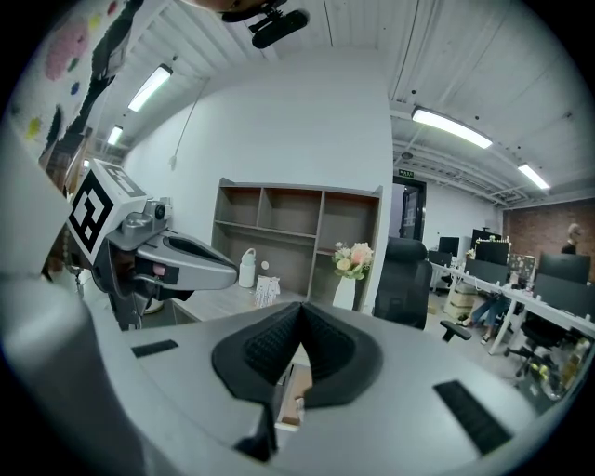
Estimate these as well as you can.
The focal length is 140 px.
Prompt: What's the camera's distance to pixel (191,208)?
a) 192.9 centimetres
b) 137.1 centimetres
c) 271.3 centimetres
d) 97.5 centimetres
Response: d) 97.5 centimetres

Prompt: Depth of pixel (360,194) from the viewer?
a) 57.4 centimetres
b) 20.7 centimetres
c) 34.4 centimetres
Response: a) 57.4 centimetres

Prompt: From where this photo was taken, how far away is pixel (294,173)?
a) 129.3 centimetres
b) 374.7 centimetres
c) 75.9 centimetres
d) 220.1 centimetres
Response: c) 75.9 centimetres

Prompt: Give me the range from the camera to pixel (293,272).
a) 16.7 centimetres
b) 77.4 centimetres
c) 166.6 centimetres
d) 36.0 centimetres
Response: b) 77.4 centimetres

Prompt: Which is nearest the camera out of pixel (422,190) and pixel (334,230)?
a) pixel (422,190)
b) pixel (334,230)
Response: b) pixel (334,230)

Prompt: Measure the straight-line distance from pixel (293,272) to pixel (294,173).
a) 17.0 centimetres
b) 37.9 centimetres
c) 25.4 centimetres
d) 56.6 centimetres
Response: d) 56.6 centimetres

